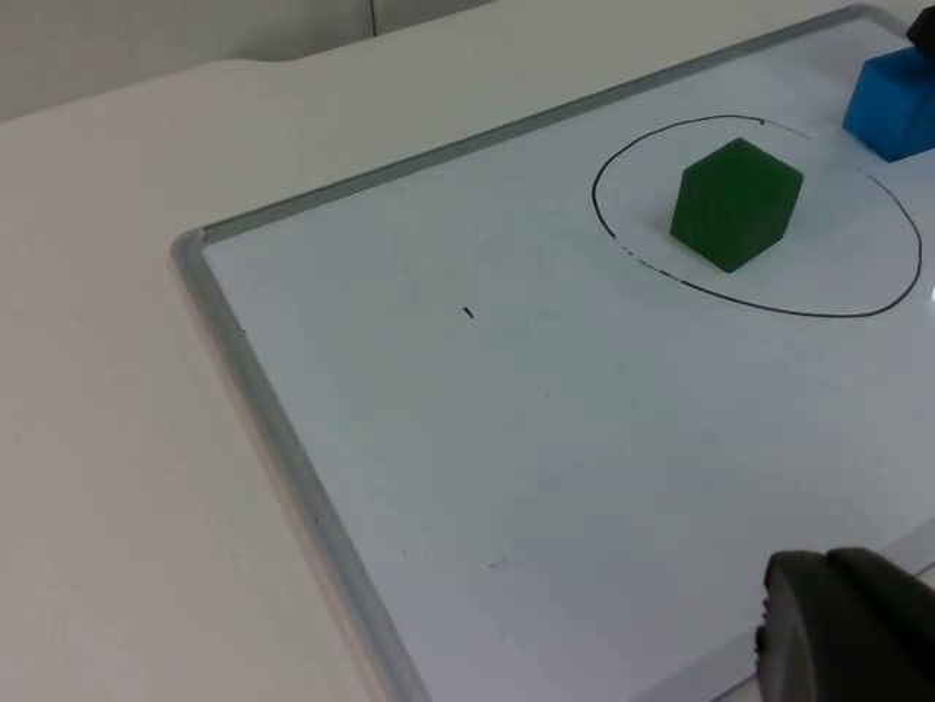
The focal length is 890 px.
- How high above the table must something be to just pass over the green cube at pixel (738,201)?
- 5.5 centimeters
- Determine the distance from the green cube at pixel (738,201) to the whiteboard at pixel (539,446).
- 18.5 centimeters
